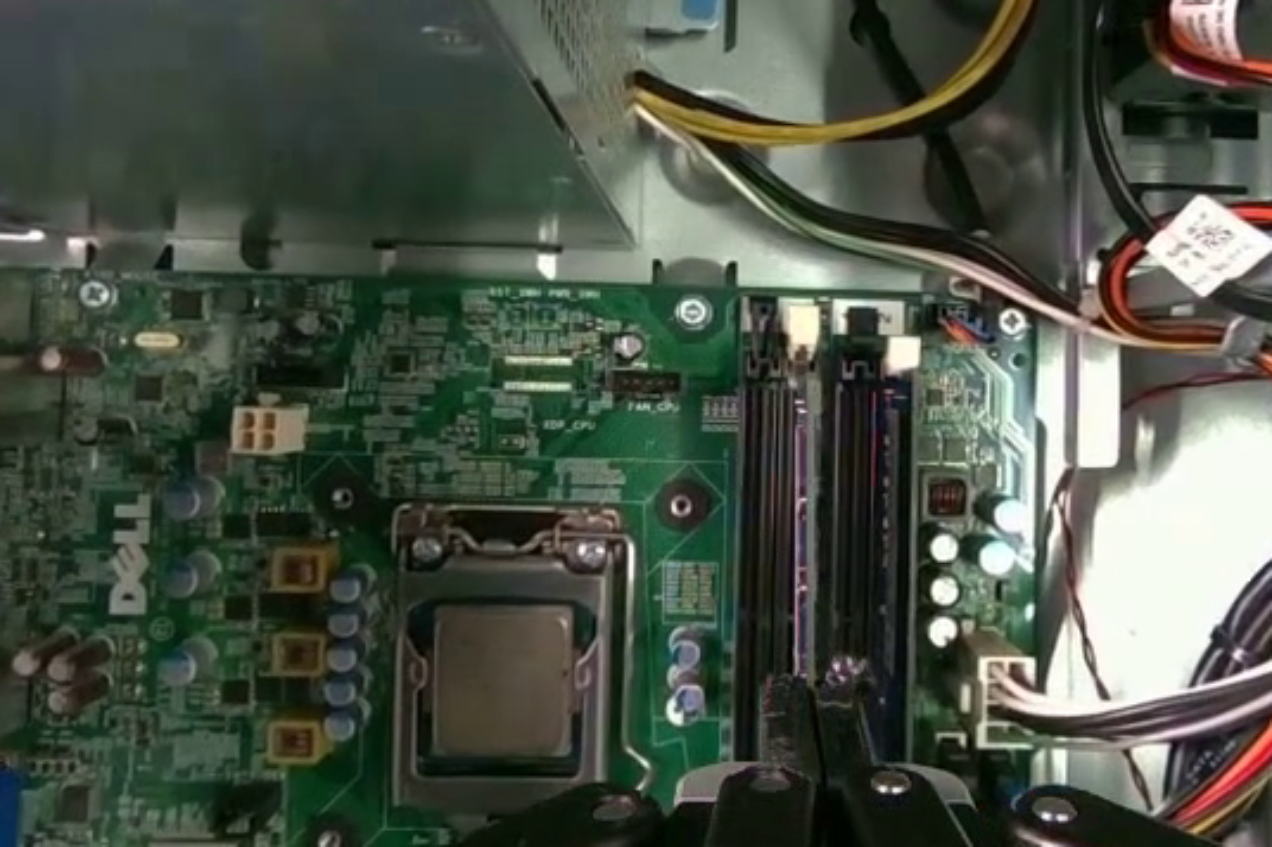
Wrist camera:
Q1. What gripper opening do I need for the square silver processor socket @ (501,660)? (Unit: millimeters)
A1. 30

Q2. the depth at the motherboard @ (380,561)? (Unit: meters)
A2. 0.208

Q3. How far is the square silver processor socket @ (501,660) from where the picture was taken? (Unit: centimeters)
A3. 20.3

